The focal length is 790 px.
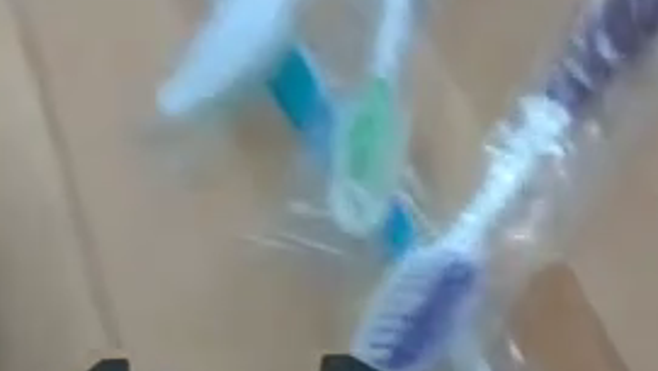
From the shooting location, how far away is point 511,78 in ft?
0.55

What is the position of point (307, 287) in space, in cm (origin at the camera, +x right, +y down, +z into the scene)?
(-0.5, 2.0, 15.9)

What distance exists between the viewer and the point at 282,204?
167mm

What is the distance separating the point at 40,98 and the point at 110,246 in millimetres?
50

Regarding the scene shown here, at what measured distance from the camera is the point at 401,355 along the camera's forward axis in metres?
0.14

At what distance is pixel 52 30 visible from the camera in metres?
0.20

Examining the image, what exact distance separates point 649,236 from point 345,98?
6.2cm

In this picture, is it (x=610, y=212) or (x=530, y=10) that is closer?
(x=610, y=212)

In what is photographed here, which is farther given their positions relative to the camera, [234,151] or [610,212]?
[234,151]

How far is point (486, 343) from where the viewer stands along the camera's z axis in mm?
146

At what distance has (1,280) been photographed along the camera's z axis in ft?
0.58

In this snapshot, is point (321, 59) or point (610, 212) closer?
point (610, 212)

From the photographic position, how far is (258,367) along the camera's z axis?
15.4 centimetres

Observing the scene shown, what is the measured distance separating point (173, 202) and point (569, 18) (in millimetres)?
88

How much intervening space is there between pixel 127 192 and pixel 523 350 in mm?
90

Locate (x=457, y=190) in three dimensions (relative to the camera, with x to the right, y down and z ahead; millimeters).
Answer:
(24, 1, 160)

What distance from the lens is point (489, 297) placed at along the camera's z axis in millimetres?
150

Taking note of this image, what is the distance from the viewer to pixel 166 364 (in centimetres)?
15.9

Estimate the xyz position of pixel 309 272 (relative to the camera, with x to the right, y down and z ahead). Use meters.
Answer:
(-0.004, 0.018, 0.160)

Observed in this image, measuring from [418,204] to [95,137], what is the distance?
79mm

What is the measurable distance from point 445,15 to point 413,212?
4.5 cm
